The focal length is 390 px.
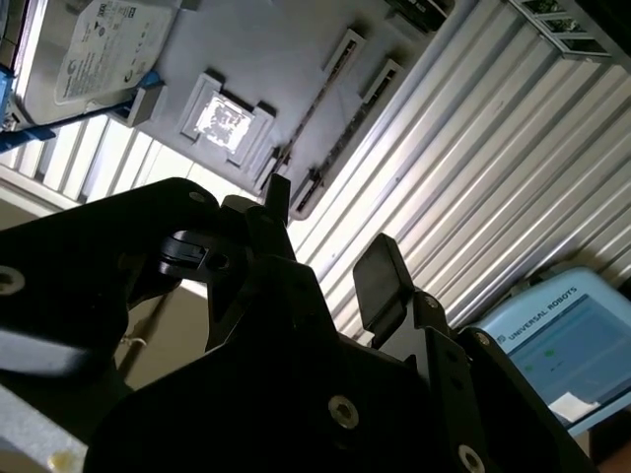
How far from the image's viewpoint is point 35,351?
0.059 meters

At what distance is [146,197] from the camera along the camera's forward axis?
9.7 centimetres

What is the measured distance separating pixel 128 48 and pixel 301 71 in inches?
4.87

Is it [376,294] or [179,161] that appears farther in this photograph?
[179,161]

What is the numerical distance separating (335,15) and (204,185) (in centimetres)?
18.0

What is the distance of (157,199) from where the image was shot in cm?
9.8

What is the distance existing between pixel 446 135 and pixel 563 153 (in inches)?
4.24

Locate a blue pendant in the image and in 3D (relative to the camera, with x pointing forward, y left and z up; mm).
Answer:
(562, 336), at (396, -254, -103)

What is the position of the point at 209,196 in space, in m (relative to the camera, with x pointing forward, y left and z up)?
(0.110, 0.030, 0.011)

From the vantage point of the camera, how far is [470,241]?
1.262 ft

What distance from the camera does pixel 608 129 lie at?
0.332 m

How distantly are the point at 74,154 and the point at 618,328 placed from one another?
1.809 feet

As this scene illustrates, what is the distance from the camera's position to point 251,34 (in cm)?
29.3

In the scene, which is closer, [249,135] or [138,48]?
[138,48]

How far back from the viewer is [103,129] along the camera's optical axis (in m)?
0.335

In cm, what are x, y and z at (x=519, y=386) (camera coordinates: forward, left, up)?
(9.3, -4.9, -3.6)

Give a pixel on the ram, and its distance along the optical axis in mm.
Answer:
(320, 99), 314 mm

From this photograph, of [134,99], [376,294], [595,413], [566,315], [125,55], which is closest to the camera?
[376,294]

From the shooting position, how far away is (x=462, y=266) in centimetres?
40.0
